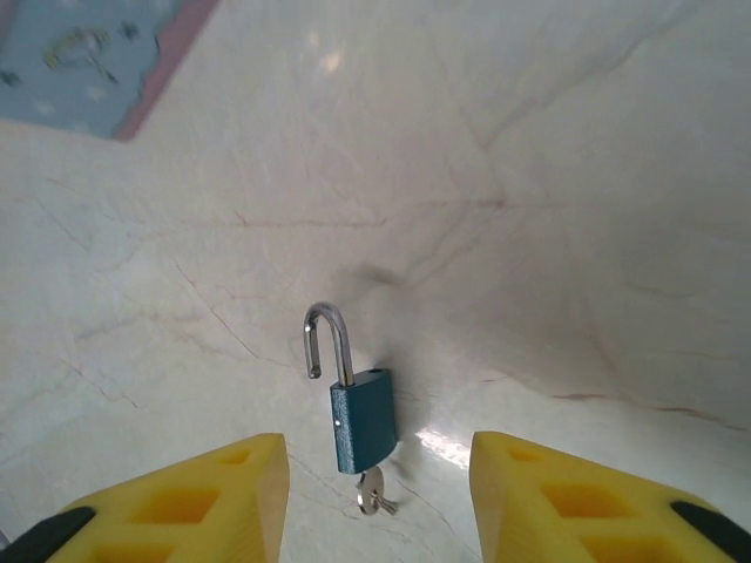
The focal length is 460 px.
Compared with the fingertips, the padlock located at (360, 395) sits off to the side by 0.004 m left.
Relative to the gripper's fingertips, the key located at (371, 499) is positioned 0.001 m left, 0.051 m down and 0.031 m forward.
The fingertips would draw even with the padlock located at (360, 395) after a forward move of 0.036 m.
